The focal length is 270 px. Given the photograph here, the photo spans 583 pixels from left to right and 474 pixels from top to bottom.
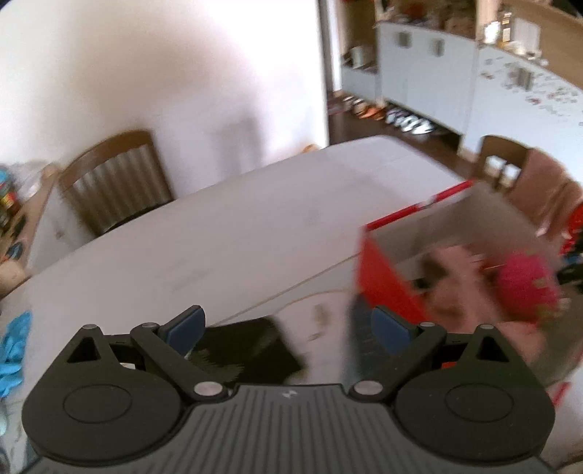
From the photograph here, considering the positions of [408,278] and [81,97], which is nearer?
[408,278]

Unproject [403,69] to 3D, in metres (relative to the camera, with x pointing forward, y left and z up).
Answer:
(1.833, -0.992, 1.496)

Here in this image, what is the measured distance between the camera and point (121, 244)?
1.514 ft

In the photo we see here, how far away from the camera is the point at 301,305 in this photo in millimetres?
346

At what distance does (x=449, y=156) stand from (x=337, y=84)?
5.245 ft

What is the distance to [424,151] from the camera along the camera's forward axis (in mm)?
1901

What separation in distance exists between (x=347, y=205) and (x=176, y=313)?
326mm

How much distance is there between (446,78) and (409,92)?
17.52 inches

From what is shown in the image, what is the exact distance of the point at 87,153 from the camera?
2.593ft

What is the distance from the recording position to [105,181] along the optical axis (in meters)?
0.908

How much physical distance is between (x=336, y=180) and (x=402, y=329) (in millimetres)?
442

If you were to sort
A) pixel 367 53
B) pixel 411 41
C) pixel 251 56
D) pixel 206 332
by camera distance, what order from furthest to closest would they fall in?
pixel 367 53, pixel 411 41, pixel 251 56, pixel 206 332

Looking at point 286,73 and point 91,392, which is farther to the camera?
point 286,73

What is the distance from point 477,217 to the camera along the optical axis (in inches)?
12.99

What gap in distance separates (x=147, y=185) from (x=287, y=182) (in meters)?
0.773

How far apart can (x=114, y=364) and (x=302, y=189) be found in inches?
18.44

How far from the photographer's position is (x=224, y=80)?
0.966m

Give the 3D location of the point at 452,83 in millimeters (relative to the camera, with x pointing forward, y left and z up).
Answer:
(1501, -1232, 1200)

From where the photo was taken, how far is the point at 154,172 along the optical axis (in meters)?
0.979

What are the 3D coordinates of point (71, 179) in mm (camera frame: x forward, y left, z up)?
(787, 840, 249)

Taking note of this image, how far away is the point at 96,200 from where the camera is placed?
920 millimetres

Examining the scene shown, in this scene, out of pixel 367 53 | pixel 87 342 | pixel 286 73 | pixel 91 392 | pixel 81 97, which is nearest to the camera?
pixel 91 392

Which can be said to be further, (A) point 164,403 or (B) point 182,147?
(B) point 182,147
